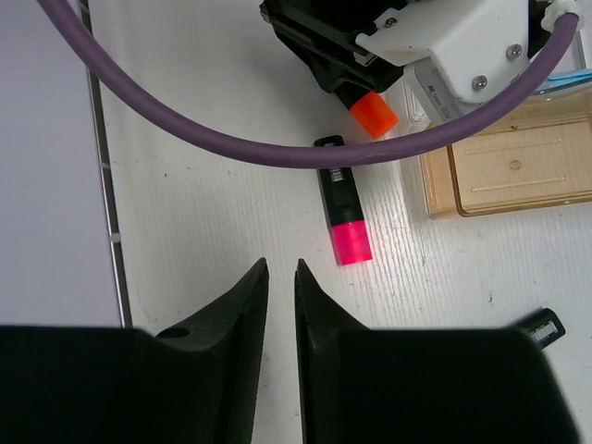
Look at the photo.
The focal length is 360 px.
**Question:** closer to camera: the spot at pixel (525, 116) or the spot at pixel (92, 371)? Use a full sentence.
**Answer:** Between the spot at pixel (525, 116) and the spot at pixel (92, 371), the lens is nearest to the spot at pixel (92, 371).

**Question:** Locate a tan container with one point.
**Answer:** (518, 166)

**Question:** Where in the image do you see an orange cap, and how far from the camera (in centimetres)?
**Answer:** (374, 113), 27.5 centimeters

